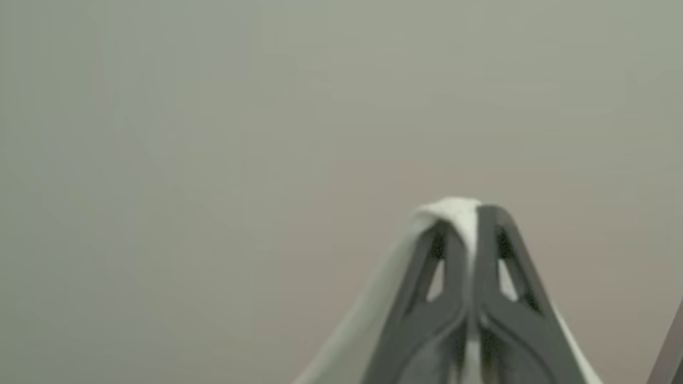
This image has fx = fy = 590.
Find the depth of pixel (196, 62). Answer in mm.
400 mm
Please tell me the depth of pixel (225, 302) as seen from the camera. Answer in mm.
454 mm
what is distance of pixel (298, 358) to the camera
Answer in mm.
469 mm
